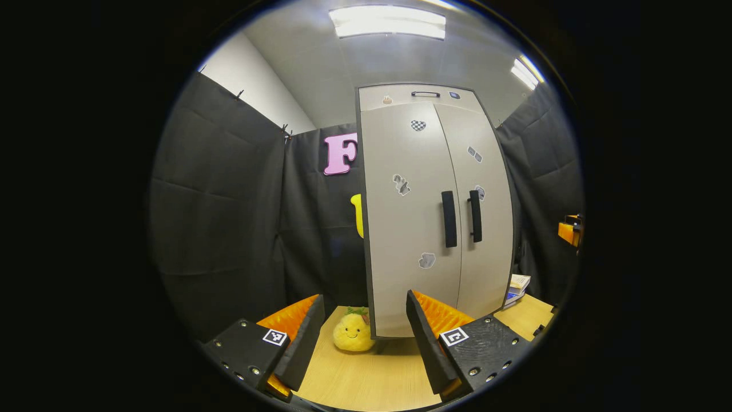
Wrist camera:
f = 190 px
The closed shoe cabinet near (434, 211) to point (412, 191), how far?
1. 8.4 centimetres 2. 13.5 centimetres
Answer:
1
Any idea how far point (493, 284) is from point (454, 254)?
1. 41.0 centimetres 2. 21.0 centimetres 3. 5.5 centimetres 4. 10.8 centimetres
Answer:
2
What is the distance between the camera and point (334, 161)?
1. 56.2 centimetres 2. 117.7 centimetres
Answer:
2
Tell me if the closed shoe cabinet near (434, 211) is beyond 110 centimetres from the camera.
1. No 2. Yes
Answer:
1
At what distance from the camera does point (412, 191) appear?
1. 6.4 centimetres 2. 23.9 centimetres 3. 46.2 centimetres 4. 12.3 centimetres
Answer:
3
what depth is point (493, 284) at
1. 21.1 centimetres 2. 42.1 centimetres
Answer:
2
